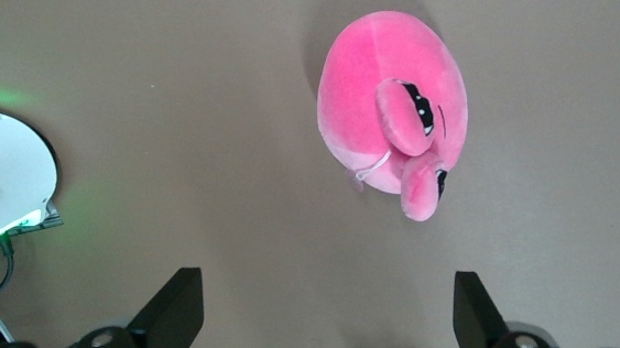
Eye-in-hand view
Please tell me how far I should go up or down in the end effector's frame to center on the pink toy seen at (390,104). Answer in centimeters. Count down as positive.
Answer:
-7.2
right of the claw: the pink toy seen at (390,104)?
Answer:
Yes
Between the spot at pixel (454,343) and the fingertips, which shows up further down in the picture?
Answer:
The spot at pixel (454,343)
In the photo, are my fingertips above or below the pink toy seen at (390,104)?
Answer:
Below
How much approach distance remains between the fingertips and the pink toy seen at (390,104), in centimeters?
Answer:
16.8
